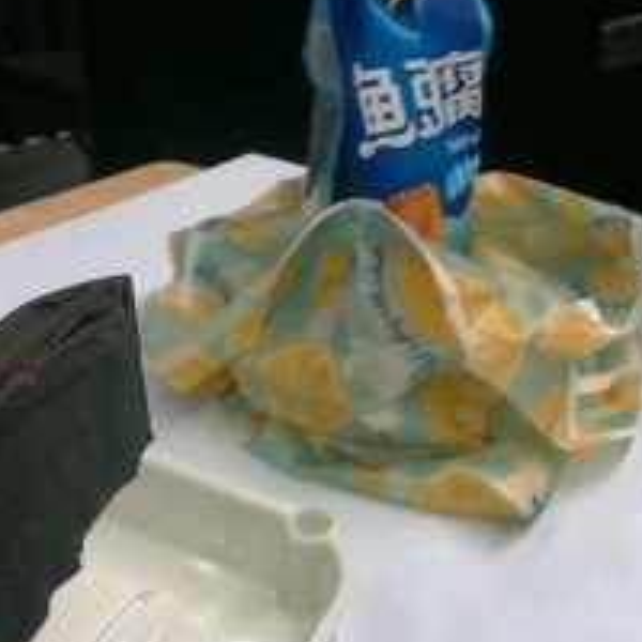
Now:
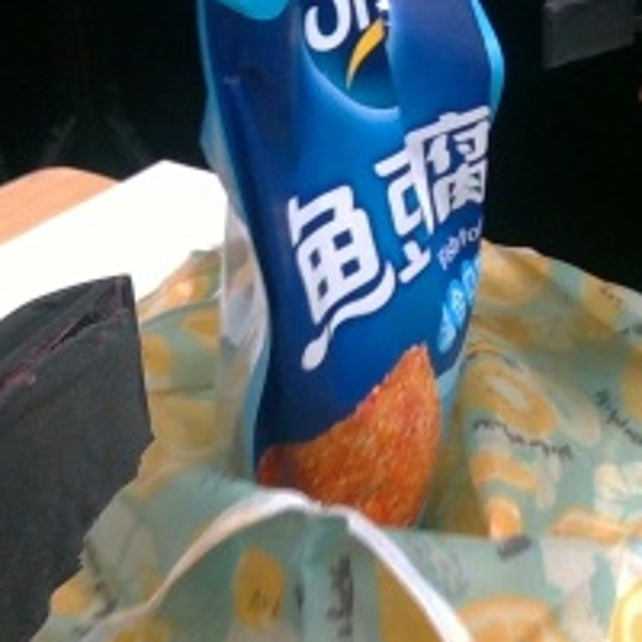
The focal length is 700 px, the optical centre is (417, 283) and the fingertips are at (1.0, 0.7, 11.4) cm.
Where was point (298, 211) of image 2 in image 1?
[360, 71]
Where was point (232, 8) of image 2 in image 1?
out of view
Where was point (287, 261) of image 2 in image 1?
[353, 90]
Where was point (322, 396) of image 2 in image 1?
[370, 178]
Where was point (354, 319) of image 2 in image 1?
[390, 147]
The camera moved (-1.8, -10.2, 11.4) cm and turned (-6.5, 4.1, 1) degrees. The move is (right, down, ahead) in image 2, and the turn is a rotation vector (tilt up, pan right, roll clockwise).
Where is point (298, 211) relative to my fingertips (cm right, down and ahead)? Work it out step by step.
Same point in image 1: (360, 71)
Lens distortion: small
Corrected for the turn = (360, 71) rotated by (6.5, -4.1, -1) degrees = (301, -20)
Disparity in y = -20 - 211 = -231 px
Pixels from centre = -20 - 283 = -303 px
Depth = (focal length * move down - pixels from centre * move ahead) / disparity = (700 * (-10.2) - (-303) * 11.4) / (-231) = (-7140 - (-3454.2)) / (-231) = -3685.8 / (-231) = 16.0 cm
Right of the camera = (x - centre x) * depth / focal length = (298 - 417) * 16.0 / 700 = -2.7 cm
Down from the camera = (y - centre y) * depth / focal length = (211 - 283) * 16.0 / 700 = -1.6 cm
From the fingertips = (right, down, depth) - fingertips = (-2.7, -1.6, 16.0) - (1.0, 0.7, 11.4) = (-3.7, -2.3, 4.6) cm
If I closed now, would that point be between the fingertips? no
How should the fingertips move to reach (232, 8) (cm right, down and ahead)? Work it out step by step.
Same point in image 1: out of view, so can't triangulate
Depth ≈ 11.8 cm
Right of the camera = (x - centre x) * depth / focal length = (232 - 417) * 11.8 / 700 = -3.1 cm
Down from the camera = (y - centre y) * depth / focal length = (8 - 283) * 11.8 / 700 = -4.6 cm
From the fingertips = (right, down, depth) - fingertips = (-3.1, -4.6, 11.8) - (1.0, 0.7, 11.4) = (-4.1, -5.3, 0.4) cm
If I closed now, would that point be between the fingertips? no
